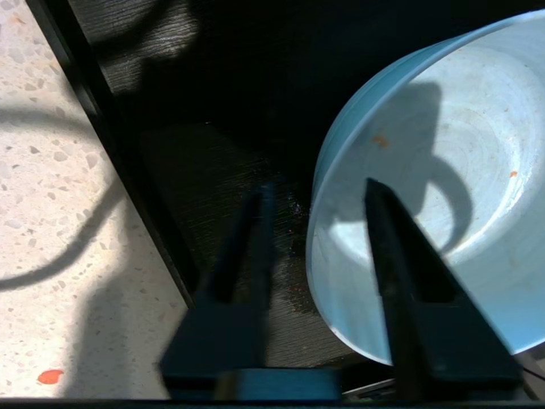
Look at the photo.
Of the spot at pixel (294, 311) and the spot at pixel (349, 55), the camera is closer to the spot at pixel (349, 55).
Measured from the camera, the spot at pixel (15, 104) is 139 millimetres away.
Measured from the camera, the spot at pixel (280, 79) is 173 millimetres away.
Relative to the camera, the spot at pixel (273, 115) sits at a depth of 180 millimetres.
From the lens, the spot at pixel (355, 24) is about 164 millimetres away.
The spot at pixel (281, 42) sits 167 millimetres from the camera.
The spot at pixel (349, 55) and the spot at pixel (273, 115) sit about 45 millimetres from each other.
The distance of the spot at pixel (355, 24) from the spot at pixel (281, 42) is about 34 millimetres.
